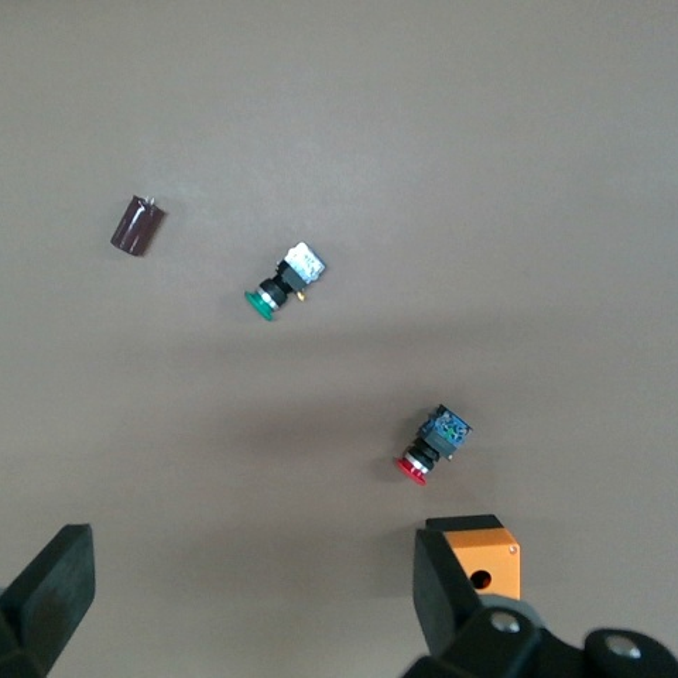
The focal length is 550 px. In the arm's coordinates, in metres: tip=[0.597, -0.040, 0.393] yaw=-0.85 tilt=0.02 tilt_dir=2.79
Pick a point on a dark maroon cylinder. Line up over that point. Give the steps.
Dark maroon cylinder: at (141, 219)
Where the gripper would land: (285, 352)
Offset right in the picture ≈ -0.131 m
Offset up in the picture ≈ 0.131 m
Picture right, in the arm's axes = (cos(yaw), sin(yaw)) = (cos(-0.85), sin(-0.85)) = (0.660, -0.751)
Picture up, in the arm's axes = (-sin(yaw), cos(yaw)) = (0.751, 0.660)
Move = offset right · picture right + offset up · picture up = -0.131 · (0.660, -0.751) + 0.131 · (0.751, 0.660) = (0.012, 0.185) m
Goal = tip + move = (0.597, -0.040) + (0.012, 0.185) = (0.609, 0.145) m
Distance to move = √(0.012² + 0.185²) = 0.185 m
Lined up before moving (within 0.02 m)? 0.185 ≥ 0.02, so no
